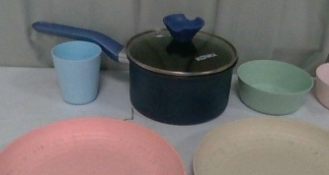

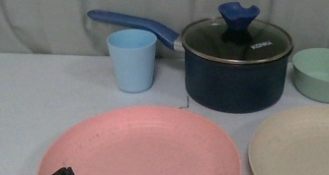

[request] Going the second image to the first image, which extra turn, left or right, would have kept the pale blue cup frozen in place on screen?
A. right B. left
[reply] B.
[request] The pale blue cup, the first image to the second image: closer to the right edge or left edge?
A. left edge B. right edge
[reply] B.
